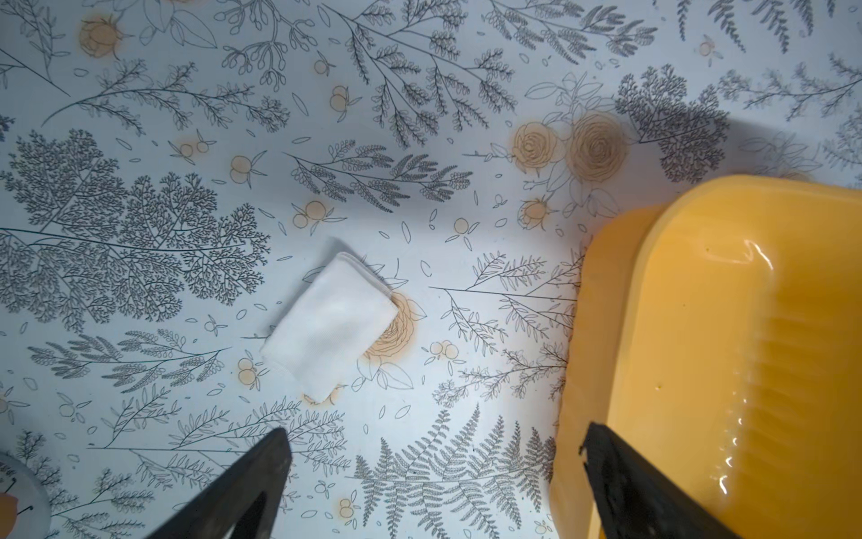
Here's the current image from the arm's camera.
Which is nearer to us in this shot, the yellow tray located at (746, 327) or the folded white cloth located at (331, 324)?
The folded white cloth is closest.
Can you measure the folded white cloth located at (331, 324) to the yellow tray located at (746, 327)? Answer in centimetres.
28.2 centimetres
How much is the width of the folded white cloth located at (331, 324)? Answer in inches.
I'd put it at 2.0 inches.
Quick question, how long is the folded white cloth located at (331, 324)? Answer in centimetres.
Around 7.6 centimetres, longest side.
